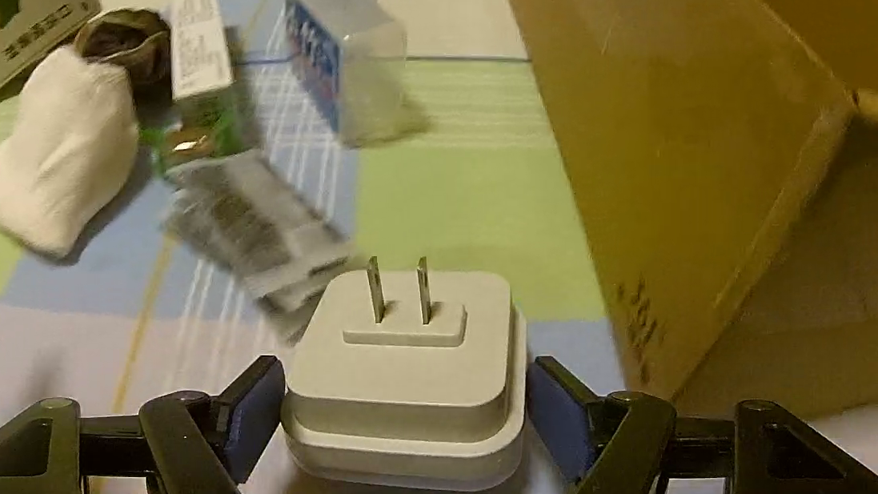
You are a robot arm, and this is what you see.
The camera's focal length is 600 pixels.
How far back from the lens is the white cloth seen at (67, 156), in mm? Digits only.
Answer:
218
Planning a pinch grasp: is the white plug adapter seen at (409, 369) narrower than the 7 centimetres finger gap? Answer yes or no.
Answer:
Yes.
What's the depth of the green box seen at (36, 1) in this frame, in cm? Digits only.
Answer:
29
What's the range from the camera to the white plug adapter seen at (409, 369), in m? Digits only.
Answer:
0.12
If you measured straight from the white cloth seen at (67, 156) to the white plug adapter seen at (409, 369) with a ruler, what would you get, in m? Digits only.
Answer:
0.18
